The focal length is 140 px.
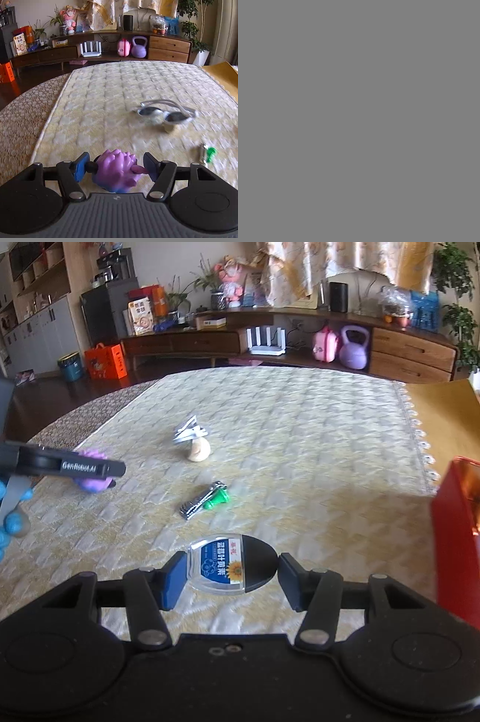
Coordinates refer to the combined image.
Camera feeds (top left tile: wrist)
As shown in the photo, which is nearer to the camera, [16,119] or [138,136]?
[138,136]

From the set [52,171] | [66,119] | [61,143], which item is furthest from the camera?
[66,119]

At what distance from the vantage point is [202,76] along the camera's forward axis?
1.414 feet

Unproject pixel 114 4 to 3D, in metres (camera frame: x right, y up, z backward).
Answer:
(-0.043, 1.366, -1.212)

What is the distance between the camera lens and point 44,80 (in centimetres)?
145.4

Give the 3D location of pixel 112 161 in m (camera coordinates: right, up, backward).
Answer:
(-0.006, -0.039, -0.122)

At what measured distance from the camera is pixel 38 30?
4.832ft

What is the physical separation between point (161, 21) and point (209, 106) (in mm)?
1486

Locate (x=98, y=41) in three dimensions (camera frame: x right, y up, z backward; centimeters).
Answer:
(-26.1, 98.7, -153.2)

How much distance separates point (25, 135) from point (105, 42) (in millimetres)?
1794

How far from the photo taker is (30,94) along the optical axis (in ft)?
1.100

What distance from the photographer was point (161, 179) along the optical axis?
0.239 feet

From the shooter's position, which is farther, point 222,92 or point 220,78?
point 220,78

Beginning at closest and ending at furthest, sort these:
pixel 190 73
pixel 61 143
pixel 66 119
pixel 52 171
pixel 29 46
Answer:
1. pixel 52 171
2. pixel 61 143
3. pixel 66 119
4. pixel 190 73
5. pixel 29 46

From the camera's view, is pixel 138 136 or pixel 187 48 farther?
pixel 187 48

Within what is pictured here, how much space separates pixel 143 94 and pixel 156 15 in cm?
161.6

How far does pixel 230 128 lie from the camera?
235 mm

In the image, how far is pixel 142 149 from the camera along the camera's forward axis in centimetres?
20.4

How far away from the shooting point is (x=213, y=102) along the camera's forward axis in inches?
12.20

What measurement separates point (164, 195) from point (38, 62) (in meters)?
2.035

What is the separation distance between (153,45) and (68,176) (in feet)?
5.288

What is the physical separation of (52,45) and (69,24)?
364 millimetres

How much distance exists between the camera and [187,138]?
21.9cm
